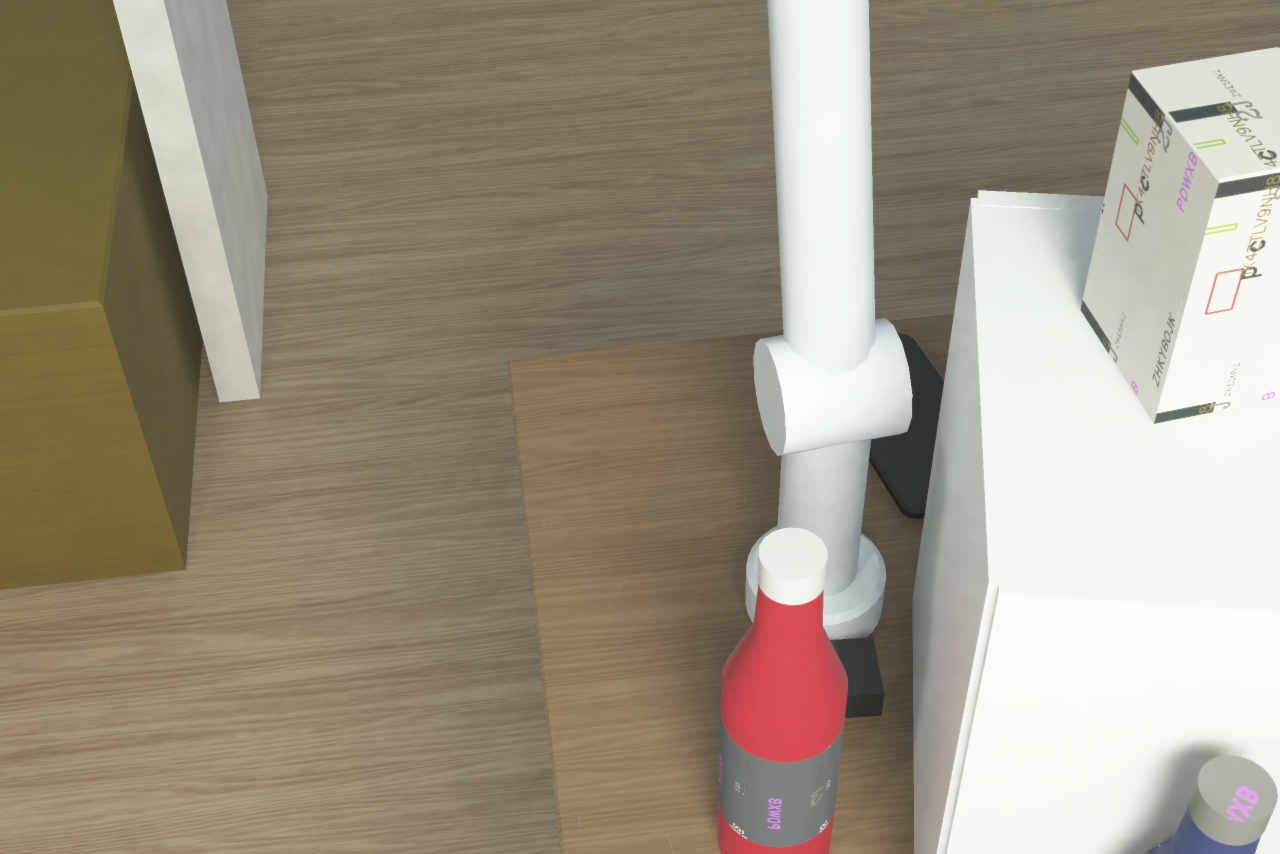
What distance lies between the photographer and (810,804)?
85.4 centimetres

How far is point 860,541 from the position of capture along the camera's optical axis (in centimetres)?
102.3

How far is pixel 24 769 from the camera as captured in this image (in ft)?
5.759

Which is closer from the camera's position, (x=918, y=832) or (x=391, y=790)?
(x=918, y=832)

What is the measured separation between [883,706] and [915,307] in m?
1.294

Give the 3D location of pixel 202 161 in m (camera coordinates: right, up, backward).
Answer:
(-0.469, 0.284, -1.869)

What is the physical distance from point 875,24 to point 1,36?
1306mm

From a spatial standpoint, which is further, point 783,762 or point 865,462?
point 865,462

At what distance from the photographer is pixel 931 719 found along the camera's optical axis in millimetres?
864

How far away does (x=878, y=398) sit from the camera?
2.893 ft

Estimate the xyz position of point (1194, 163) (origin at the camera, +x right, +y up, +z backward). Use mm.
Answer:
(204, 97, -643)

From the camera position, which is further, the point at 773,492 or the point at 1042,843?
the point at 773,492

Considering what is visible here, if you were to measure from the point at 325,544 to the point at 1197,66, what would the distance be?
142.8cm

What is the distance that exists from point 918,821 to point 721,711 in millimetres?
141

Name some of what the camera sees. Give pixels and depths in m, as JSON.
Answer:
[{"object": "bottle", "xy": [782, 710], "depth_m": 0.801}]

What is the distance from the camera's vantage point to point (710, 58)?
262.6 cm

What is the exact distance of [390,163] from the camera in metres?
2.457

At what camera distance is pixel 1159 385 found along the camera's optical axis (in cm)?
70.4
